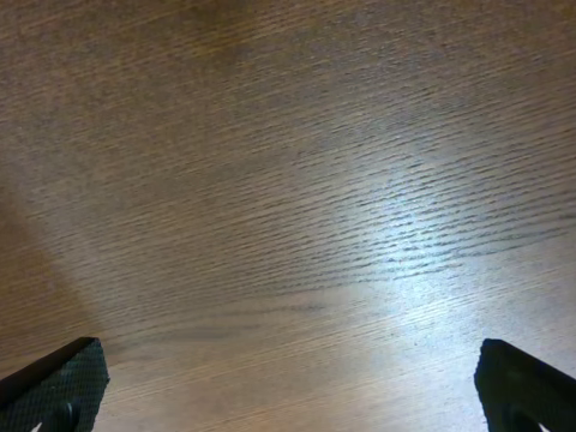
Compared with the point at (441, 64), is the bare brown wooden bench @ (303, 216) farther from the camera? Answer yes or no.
Yes.
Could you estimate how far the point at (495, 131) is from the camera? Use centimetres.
Approx. 16.3 centimetres.
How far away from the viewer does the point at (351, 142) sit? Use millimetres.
Approx. 158 millimetres.
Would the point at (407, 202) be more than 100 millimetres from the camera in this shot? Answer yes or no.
Yes.
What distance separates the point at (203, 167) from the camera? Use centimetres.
Approx. 15.6 centimetres.
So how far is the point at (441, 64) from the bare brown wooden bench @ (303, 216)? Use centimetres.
Approx. 8.2 centimetres.
